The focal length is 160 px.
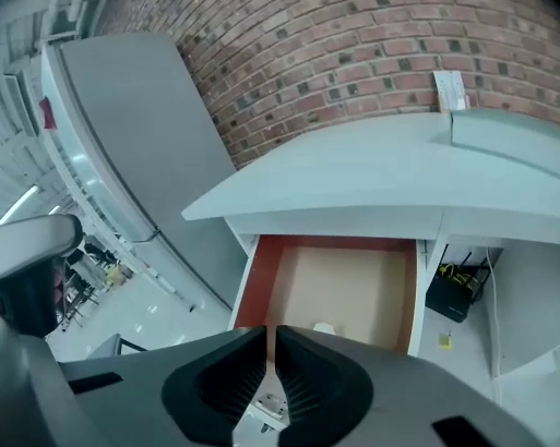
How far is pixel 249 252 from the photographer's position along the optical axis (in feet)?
1.05

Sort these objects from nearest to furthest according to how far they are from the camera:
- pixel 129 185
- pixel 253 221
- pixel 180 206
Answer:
pixel 253 221, pixel 129 185, pixel 180 206

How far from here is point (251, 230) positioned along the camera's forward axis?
0.876 ft

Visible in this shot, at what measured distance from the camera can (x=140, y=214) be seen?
419 millimetres

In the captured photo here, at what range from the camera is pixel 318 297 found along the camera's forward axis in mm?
298

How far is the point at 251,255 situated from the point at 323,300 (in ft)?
0.54

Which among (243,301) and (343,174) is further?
(243,301)

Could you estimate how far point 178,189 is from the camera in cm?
53.7

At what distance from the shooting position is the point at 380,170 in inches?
4.69

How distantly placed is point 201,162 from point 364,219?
663mm

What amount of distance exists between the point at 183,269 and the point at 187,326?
2.609ft

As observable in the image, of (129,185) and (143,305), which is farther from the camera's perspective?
(143,305)

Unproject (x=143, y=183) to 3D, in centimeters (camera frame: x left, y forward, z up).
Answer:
(42.9, 43.1, 13.9)

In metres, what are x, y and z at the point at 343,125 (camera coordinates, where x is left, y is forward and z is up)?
(-0.200, 0.479, 0.313)

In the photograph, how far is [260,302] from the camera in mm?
312

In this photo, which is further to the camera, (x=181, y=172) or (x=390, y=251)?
(x=181, y=172)

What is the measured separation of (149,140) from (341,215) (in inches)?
24.85

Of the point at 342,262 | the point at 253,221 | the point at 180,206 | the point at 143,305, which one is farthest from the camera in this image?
the point at 143,305

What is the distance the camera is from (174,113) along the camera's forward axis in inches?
20.20

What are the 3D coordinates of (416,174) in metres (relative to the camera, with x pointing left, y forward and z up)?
(-0.097, 0.099, 0.037)

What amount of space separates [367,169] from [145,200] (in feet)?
1.92

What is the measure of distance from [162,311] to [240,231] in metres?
1.48

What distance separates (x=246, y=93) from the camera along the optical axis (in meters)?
0.60
